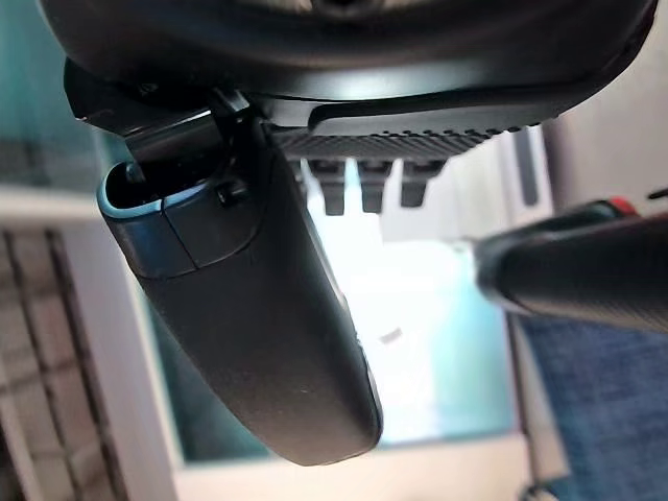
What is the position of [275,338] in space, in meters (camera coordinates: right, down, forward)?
(-0.014, 0.018, 0.073)

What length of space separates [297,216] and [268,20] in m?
0.035

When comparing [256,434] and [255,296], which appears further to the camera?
[256,434]

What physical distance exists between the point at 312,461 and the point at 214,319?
68 mm

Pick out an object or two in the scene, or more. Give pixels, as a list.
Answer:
- handle (585,271)

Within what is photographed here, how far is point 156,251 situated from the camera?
60 millimetres

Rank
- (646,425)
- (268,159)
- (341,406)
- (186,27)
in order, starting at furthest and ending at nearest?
(646,425), (341,406), (268,159), (186,27)

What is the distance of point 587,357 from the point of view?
17.9 cm

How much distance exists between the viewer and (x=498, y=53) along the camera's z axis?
4.6 centimetres

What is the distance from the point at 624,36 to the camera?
4.3 cm

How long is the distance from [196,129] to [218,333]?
0.139ft

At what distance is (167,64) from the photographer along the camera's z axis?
47mm

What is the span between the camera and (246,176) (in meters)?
0.059

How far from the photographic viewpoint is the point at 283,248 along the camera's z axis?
66 mm

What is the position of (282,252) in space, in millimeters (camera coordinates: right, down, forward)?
(-11, -2, 66)

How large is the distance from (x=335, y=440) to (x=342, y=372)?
30 mm

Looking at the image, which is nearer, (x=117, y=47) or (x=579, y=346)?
(x=117, y=47)

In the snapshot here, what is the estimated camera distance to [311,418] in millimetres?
90
